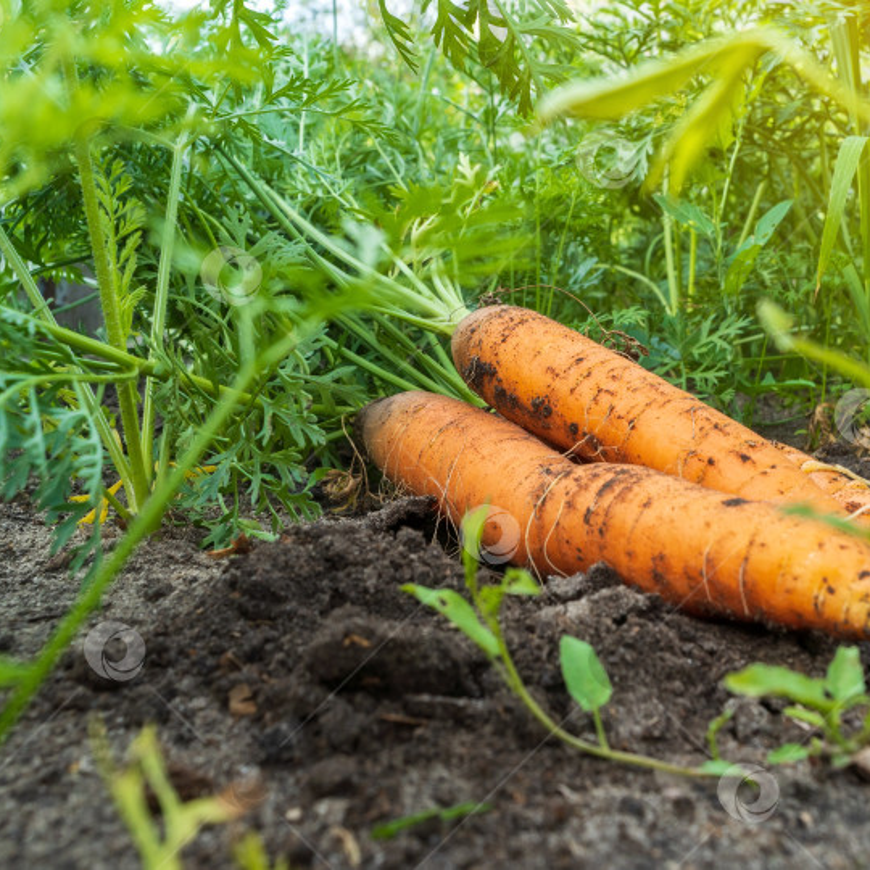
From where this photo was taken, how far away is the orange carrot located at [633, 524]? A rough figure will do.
About 0.30 m
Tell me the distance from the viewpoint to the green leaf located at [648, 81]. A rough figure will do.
About 0.19 m
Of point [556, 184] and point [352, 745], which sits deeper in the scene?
Point [556, 184]
